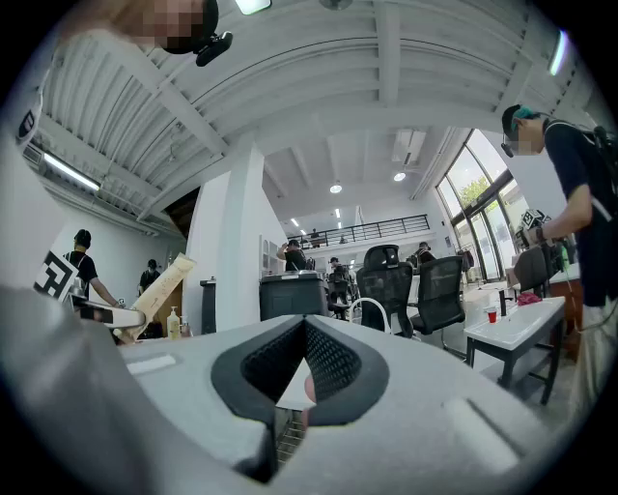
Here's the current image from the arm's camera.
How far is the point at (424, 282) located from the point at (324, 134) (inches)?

Just about 64.9in.

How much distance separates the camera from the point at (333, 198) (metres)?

Around 6.275m.

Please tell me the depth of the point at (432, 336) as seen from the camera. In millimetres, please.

1005mm or so.

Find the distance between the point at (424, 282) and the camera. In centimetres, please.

About 99.0cm.

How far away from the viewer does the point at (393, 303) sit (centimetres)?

Looks like 95.7cm.

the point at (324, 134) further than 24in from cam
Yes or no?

yes

